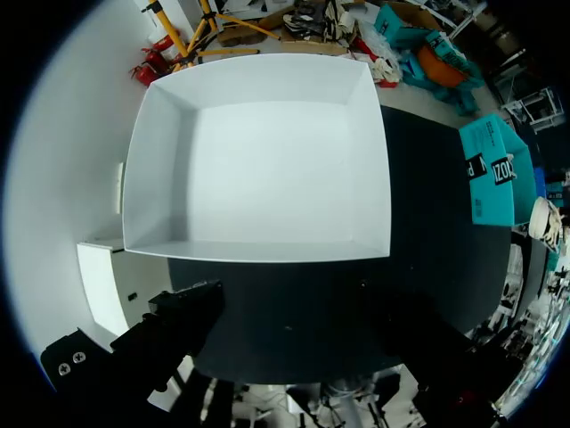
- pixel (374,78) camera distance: 96.7 cm.
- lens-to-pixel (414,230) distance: 34.7 cm.
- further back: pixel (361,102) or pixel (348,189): Pixel (348,189).
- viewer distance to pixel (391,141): 34.4 cm.
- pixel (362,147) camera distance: 28.2 cm.
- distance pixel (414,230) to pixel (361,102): 28.3 cm.
